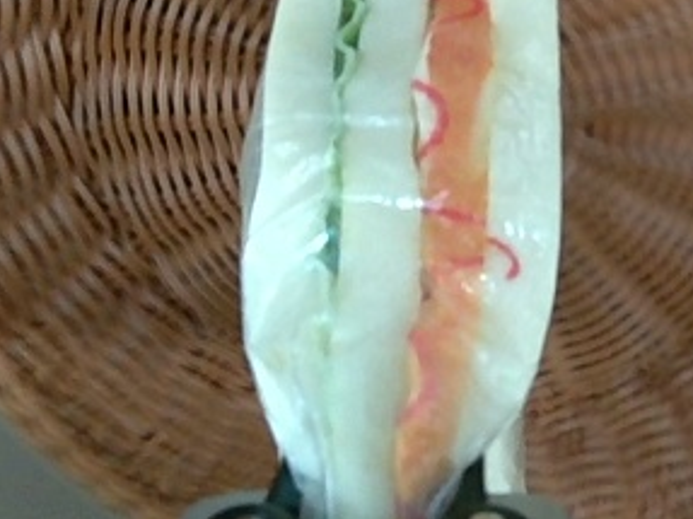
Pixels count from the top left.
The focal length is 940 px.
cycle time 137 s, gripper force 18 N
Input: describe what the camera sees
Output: A plastic-wrapped sandwich with green and orange fillings is at the gripper's fingers, above a brown wicker basket.
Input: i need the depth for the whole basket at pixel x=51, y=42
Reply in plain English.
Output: The camera is separated from the whole basket at pixel x=51, y=42 by 27.0 cm.
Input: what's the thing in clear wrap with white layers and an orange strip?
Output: It's a wrapped sandwich.
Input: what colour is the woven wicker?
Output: reddish brown
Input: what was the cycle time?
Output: The cycle time was 137 s.
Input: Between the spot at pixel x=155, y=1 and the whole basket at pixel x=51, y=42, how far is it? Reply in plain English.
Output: The distance separating the whole basket at pixel x=51, y=42 and the spot at pixel x=155, y=1 is roughly 3.2 cm.
